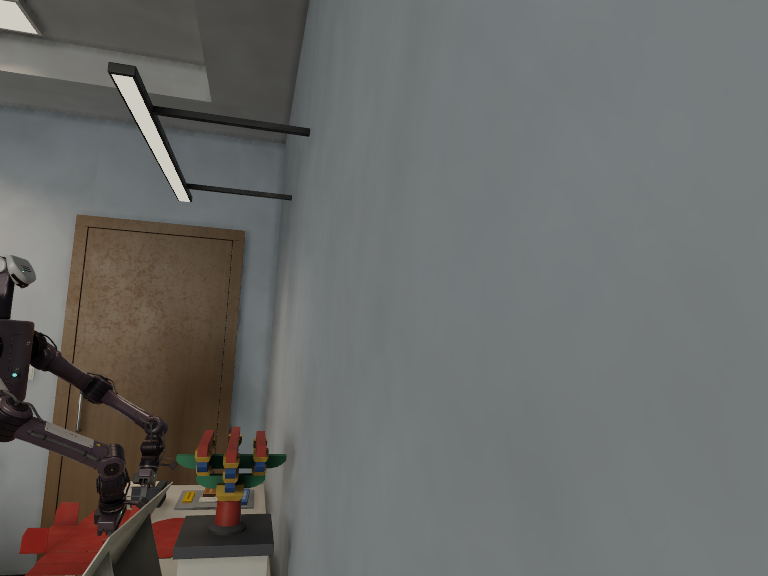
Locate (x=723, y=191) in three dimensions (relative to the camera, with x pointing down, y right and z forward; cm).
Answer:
(-2.5, 8.8, 13.6)

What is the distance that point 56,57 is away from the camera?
2852mm

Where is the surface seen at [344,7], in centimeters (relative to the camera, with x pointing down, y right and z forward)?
(-50.8, -7.2, 95.2)

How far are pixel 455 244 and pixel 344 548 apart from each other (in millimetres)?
418

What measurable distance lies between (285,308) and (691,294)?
79.03 inches

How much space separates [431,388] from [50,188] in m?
3.633

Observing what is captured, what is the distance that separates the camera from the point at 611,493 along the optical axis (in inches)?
6.63

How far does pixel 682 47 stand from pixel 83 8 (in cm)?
313.2

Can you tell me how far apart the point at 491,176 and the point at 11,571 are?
12.731 feet

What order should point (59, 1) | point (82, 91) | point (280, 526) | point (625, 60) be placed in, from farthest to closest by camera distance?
point (82, 91), point (59, 1), point (280, 526), point (625, 60)

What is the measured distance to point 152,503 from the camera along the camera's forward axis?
1.328 metres

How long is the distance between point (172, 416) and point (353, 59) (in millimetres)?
2980

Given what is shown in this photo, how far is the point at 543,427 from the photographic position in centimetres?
21.0

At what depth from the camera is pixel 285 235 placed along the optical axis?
2581 millimetres

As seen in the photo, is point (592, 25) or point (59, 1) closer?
point (592, 25)

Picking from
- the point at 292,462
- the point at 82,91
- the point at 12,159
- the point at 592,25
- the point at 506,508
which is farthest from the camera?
the point at 12,159

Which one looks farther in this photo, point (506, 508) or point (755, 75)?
point (506, 508)

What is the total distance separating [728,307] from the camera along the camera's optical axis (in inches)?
5.19

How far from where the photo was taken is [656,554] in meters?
0.149

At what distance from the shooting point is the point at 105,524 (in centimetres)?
147.4

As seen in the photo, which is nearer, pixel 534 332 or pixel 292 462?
pixel 534 332

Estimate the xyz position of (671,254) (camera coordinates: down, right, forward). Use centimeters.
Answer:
(-1.0, 8.3, 15.2)

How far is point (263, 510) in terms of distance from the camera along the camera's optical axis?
6.800 ft
